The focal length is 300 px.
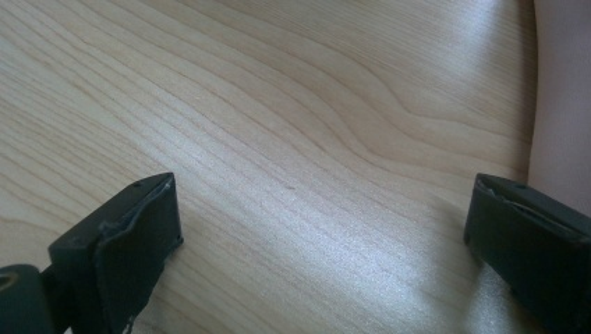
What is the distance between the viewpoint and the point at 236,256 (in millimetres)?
108

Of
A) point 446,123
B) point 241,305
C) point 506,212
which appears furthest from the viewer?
point 446,123

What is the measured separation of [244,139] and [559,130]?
0.121 meters

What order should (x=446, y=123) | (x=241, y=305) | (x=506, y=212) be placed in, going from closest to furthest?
(x=506, y=212) < (x=241, y=305) < (x=446, y=123)

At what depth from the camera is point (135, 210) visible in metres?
0.068

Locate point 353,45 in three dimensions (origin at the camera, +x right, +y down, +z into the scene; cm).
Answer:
(2.8, -5.9, 14.6)

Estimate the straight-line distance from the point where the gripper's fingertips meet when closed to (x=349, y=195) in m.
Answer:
0.014

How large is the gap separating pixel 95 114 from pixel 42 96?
0.028m

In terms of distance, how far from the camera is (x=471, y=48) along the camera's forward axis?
149mm

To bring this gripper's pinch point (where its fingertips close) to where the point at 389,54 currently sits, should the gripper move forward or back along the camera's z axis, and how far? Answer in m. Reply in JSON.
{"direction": "forward", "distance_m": 0.032}

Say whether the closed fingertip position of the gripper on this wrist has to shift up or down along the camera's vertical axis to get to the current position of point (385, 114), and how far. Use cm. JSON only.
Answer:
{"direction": "up", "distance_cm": 2.9}

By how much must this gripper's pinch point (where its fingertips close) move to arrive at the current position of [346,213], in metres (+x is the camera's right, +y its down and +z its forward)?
(0.011, 0.011, 0.003)

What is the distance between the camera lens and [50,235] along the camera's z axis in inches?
4.31

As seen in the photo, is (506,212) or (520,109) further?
(520,109)

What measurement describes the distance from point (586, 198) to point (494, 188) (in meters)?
0.049

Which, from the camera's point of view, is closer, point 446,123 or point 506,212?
point 506,212

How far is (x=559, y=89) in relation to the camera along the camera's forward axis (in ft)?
0.390

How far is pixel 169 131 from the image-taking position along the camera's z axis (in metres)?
0.128

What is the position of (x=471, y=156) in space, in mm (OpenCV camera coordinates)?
(73, -4, 124)

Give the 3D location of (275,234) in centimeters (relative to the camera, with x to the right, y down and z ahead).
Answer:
(-0.7, 2.5, 11.1)

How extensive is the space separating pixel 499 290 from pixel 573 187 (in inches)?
1.70

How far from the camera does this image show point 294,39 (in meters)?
0.148

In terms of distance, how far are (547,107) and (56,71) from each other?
0.214m

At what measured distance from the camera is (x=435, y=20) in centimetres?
15.3

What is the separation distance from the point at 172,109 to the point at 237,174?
0.141ft

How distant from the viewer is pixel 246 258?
0.108 meters
